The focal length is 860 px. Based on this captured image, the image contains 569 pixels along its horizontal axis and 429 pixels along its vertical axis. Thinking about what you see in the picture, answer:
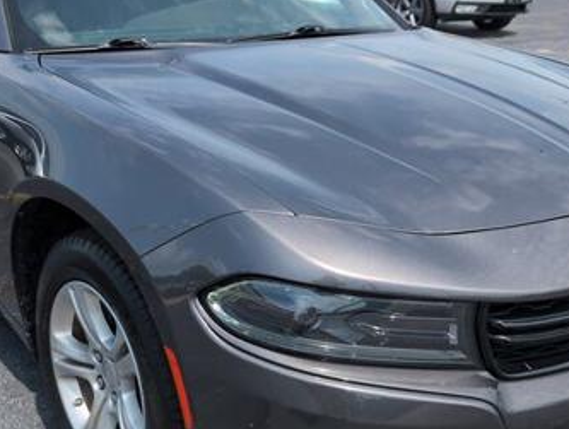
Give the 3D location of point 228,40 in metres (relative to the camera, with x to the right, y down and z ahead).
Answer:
(-0.20, -0.60, 3.00)

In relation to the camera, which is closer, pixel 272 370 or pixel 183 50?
pixel 272 370

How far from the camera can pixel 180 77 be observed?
2535 millimetres

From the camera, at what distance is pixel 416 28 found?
3.65 m

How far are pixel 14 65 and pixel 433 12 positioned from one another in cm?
1022

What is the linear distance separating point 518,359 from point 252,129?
0.86m

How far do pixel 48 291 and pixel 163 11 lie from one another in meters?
1.15

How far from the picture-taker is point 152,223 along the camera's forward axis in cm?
192

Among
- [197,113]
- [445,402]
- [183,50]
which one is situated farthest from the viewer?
[183,50]

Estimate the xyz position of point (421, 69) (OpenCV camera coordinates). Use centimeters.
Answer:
(45, -48, 286)

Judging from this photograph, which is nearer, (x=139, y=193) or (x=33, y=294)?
(x=139, y=193)

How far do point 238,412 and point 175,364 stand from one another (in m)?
0.20

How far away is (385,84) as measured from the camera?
8.63 ft

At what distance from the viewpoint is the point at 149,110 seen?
2257mm

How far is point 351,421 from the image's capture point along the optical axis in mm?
1688

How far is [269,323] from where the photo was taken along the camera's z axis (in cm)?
174

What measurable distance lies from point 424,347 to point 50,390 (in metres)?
1.28

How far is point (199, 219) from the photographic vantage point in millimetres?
1839

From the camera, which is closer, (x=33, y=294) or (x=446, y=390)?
(x=446, y=390)

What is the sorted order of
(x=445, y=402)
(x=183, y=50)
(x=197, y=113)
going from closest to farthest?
(x=445, y=402), (x=197, y=113), (x=183, y=50)

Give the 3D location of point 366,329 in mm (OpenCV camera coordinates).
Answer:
(165, 230, 1735)

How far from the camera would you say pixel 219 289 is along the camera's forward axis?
5.86ft

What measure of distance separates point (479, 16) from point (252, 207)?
11.2m
